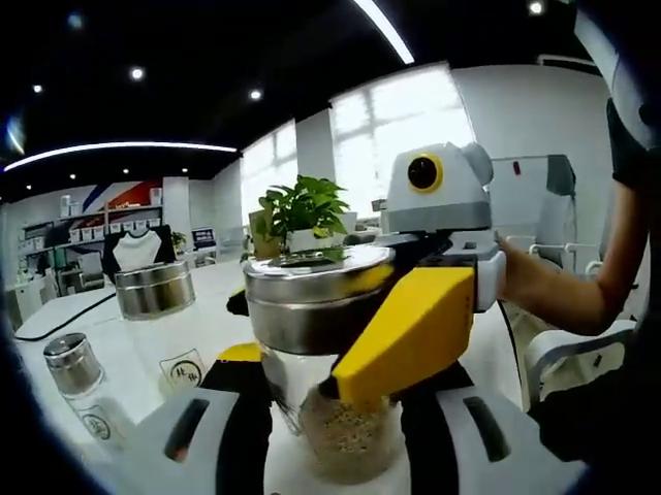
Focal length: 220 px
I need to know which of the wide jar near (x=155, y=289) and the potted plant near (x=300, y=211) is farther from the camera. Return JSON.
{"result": "potted plant"}
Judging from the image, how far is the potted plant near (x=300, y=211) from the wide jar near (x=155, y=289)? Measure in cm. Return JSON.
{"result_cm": 77.1}
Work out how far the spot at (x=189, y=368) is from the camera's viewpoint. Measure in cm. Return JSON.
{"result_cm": 8.7}
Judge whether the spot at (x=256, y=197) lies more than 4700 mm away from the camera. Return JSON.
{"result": false}
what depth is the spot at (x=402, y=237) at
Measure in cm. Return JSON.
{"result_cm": 15.5}
